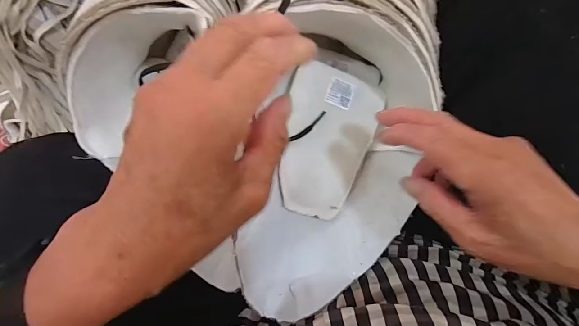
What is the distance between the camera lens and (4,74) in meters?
0.427

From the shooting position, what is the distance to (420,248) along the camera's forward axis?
0.291m

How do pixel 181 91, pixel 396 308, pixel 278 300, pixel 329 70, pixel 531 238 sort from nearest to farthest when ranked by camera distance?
1. pixel 181 91
2. pixel 531 238
3. pixel 396 308
4. pixel 278 300
5. pixel 329 70

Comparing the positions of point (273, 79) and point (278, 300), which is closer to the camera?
point (273, 79)

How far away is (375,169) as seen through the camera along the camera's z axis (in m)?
0.303

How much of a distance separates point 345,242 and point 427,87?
152mm

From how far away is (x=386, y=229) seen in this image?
0.281m

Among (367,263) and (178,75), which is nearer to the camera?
(178,75)

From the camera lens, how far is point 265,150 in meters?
0.146

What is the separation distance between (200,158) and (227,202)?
0.083 ft

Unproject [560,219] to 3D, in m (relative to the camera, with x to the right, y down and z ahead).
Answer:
(0.150, 0.031, 0.173)

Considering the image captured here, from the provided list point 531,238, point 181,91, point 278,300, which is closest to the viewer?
point 181,91

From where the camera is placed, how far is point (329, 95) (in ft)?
0.969

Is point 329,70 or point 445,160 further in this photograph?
point 329,70

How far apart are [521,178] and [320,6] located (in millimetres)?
169

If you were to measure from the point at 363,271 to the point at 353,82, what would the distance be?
174mm

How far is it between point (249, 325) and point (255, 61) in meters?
0.260

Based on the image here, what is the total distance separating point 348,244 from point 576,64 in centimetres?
22.6

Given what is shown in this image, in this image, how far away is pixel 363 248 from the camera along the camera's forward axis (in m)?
0.283

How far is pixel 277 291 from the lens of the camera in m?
0.275

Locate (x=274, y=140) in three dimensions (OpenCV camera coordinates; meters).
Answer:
(-0.007, -0.011, 0.149)

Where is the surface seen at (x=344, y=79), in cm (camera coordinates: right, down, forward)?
(5.3, -7.9, 29.8)

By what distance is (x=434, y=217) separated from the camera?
209 millimetres
